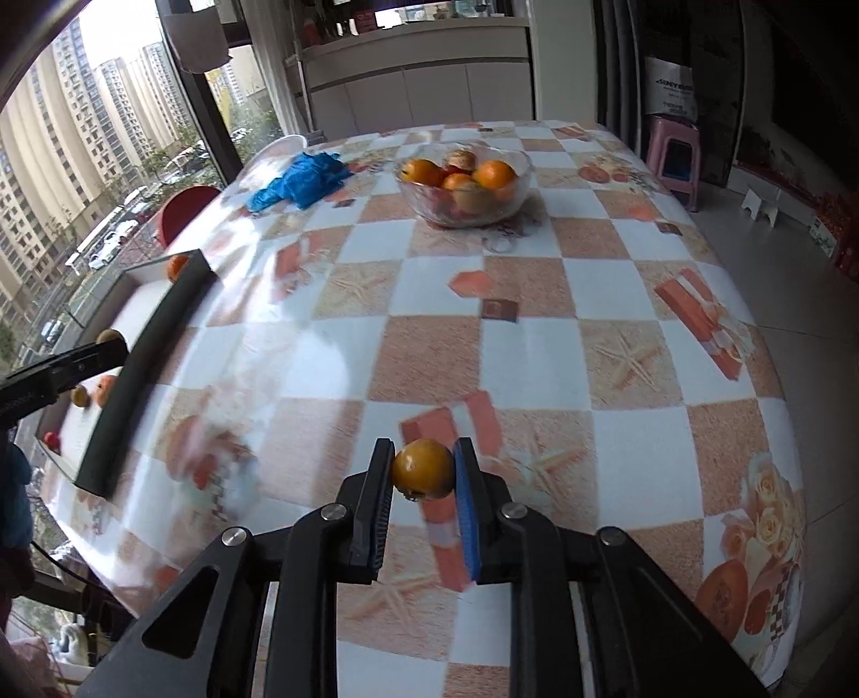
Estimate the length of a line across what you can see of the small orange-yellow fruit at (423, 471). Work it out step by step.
Physical size ≈ 2.1 cm
Endpoints: (423, 438), (423, 499)
Apparent size = 499 − 438 = 61 px
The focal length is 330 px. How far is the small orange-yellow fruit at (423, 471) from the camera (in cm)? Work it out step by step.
Depth = focal length × physical size ÷ apparent size = 330 × 2.1 ÷ 61 = 11.4 cm
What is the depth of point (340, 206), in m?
0.34
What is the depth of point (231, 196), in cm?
47.5
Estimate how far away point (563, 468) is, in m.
0.14
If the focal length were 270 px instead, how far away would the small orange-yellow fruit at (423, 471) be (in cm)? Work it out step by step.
Depth = focal length × physical size ÷ apparent size = 270 × 2.1 ÷ 61 = 9.3 cm
